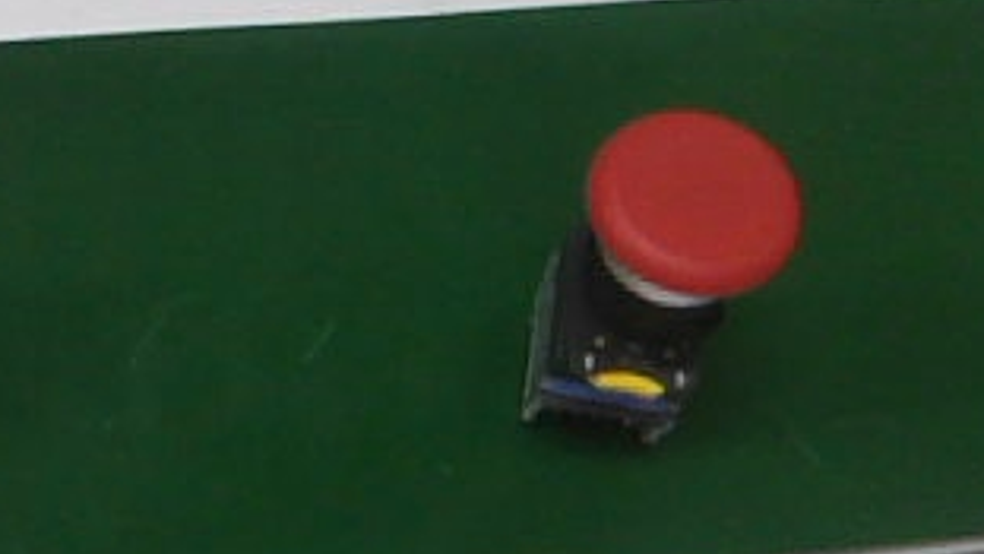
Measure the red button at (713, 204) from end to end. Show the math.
True span ≈ 3.5 cm
Opposite edges: (590, 204), (802, 204)
Apparent span = 802 − 590 = 212 px
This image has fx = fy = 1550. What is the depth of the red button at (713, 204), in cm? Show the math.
Distance from the camera = focal length × true span / apparent span = 1550 × 3.5 / 212 = 25.6 cm
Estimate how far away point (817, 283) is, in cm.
35.3
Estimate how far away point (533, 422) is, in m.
0.332
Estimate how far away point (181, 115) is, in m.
0.362
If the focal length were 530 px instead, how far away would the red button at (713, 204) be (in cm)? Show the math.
Distance from the camera = focal length × true span / apparent span = 530 × 3.5 / 212 = 8.8 cm
